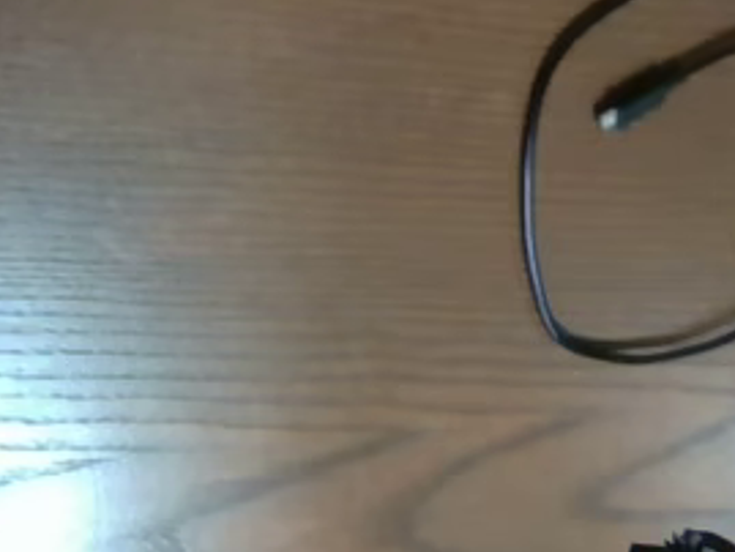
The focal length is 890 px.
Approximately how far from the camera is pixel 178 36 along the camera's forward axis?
24.4 centimetres

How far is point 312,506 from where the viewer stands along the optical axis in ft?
1.094

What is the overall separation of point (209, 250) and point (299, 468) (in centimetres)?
9.5

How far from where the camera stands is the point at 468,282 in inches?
12.82

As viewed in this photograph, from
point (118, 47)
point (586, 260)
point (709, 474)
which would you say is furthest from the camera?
point (709, 474)

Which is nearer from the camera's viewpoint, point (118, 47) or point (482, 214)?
point (118, 47)

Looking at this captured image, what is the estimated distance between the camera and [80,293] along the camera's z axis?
0.851 feet

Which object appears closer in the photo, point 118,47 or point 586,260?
point 118,47

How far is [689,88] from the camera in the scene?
1.103 ft

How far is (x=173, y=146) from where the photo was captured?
0.840 feet

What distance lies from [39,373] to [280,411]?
8.6 cm

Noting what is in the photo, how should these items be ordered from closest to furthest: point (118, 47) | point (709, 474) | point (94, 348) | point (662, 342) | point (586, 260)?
point (118, 47) < point (94, 348) < point (586, 260) < point (662, 342) < point (709, 474)

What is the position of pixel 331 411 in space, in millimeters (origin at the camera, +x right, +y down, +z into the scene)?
(-14, 48, 320)

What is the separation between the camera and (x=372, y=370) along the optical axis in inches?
12.63

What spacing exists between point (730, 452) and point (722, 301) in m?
0.084

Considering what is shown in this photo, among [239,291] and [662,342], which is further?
[662,342]

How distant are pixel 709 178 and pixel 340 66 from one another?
164 mm

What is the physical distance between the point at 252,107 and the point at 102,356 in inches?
3.55

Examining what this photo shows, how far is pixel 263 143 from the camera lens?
0.269m

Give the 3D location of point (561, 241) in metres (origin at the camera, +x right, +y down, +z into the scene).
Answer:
(0.069, -0.013, 0.338)

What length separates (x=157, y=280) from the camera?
0.885ft

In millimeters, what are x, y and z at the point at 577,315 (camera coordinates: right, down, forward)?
(78, 15, 355)

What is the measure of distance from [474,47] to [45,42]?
135 mm
